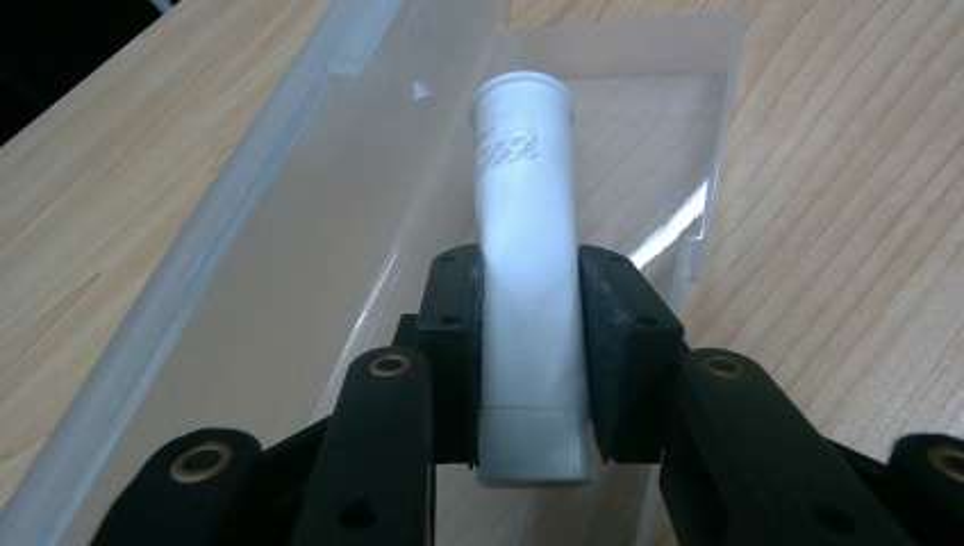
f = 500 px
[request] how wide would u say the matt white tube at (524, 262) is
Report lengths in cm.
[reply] 1.8 centimetres.
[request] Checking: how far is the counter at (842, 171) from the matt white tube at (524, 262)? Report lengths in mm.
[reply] 91 millimetres.
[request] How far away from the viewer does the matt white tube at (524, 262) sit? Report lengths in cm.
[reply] 9.5 centimetres.
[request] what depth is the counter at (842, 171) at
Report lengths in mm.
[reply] 124 millimetres.
